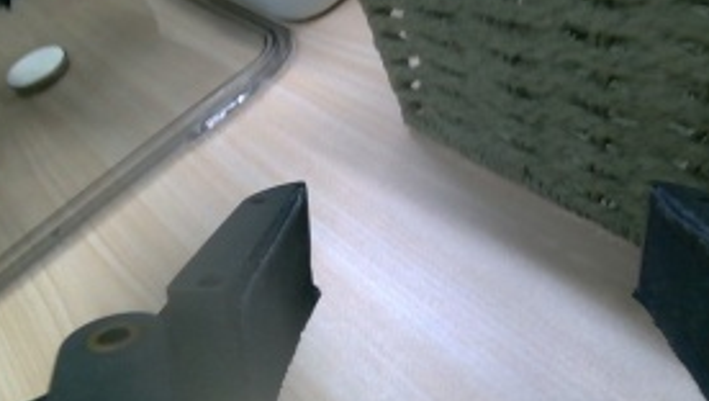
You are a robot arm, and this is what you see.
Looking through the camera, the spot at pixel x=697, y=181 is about 125 millimeters away.
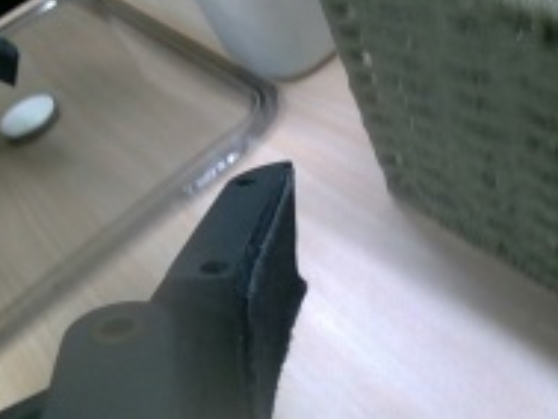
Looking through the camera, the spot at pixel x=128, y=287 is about 295 millimeters away.
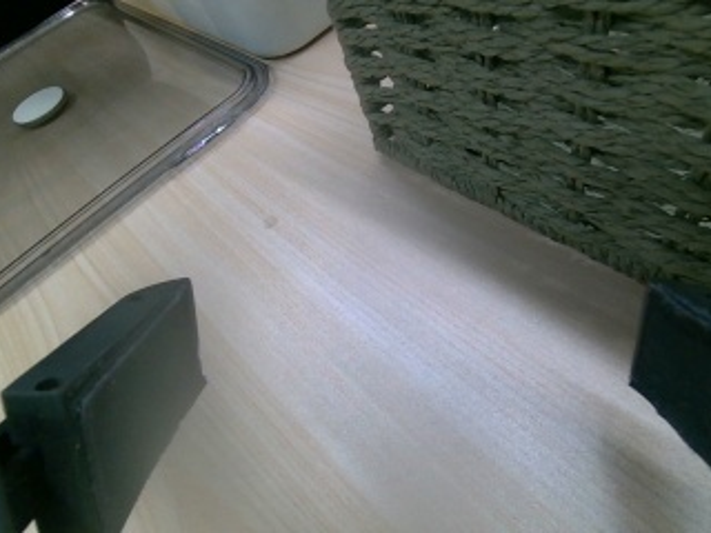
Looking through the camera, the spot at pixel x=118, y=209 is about 232 millimeters away.
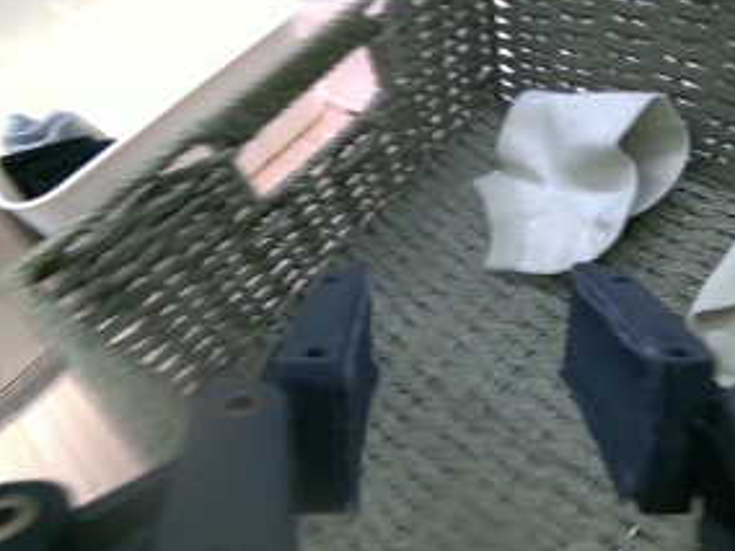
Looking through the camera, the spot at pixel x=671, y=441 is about 72 millimeters away.
